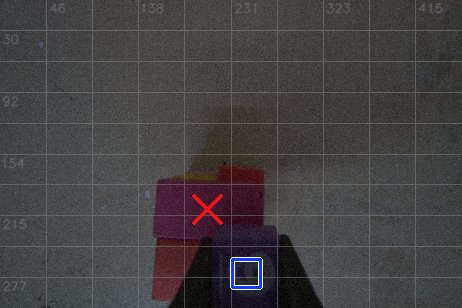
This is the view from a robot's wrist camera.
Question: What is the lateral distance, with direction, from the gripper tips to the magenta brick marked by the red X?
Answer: left: 17 mm

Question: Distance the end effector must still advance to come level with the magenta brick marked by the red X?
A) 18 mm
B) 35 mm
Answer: A) 18 mm

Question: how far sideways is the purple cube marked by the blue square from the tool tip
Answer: right: 3 mm

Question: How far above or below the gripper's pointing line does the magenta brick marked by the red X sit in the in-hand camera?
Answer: up: 6 mm

